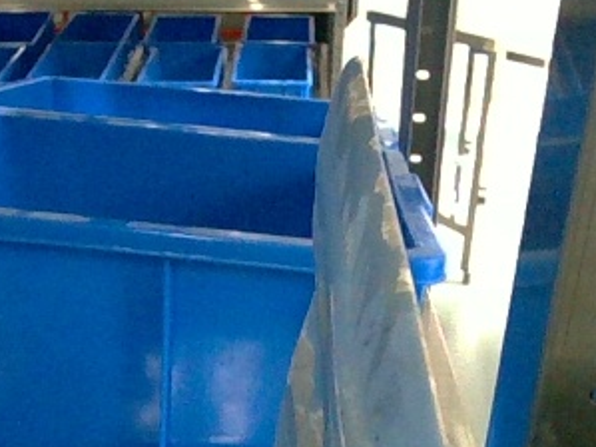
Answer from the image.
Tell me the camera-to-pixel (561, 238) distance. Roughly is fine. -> 252 mm
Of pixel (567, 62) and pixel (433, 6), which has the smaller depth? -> Pixel (567, 62)
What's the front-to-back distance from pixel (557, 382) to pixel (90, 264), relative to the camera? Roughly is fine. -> 155 mm
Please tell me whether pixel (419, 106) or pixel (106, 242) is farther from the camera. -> Pixel (419, 106)
